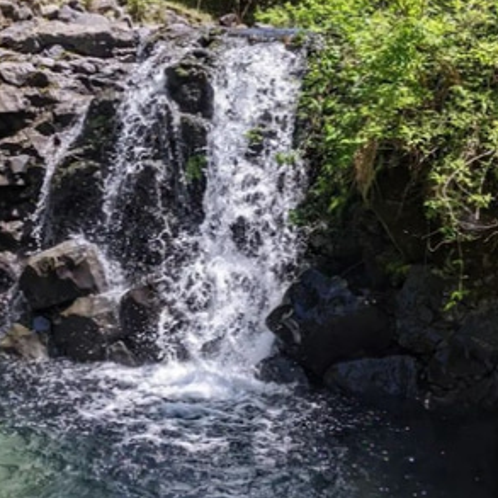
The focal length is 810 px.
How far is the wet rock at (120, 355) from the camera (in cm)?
896.1
